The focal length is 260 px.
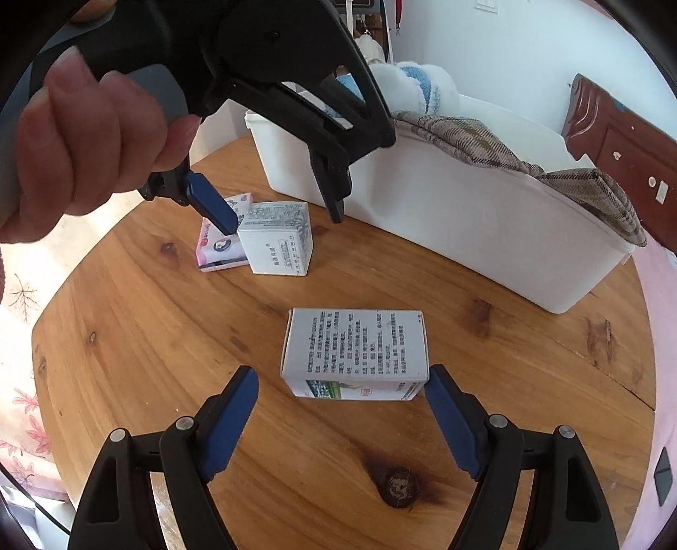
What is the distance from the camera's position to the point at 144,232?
22.0cm

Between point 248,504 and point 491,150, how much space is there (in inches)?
7.51

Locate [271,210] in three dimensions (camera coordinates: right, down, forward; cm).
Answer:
(-4.5, -5.4, 15.3)

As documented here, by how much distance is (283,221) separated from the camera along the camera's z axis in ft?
0.480

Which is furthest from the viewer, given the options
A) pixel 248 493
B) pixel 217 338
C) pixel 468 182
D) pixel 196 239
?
pixel 196 239

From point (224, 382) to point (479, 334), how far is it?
0.495 feet

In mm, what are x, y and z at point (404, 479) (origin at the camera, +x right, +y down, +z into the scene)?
(29, 86, 99)

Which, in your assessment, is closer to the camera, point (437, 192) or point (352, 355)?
point (352, 355)

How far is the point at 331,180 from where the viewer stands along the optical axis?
127 millimetres

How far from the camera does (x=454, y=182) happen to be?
0.125 meters

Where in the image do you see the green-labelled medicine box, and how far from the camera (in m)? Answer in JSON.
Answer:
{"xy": [353, 351], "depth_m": 0.103}

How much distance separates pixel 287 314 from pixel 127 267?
0.185m

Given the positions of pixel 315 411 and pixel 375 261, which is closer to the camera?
pixel 315 411

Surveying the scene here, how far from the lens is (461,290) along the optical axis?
0.160 meters

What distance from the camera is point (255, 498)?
9.4cm

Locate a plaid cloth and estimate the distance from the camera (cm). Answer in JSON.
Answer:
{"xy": [487, 144], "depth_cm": 7.9}

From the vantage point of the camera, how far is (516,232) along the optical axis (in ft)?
0.401

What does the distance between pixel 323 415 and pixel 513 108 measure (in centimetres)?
104.4

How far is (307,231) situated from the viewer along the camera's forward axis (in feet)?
0.529
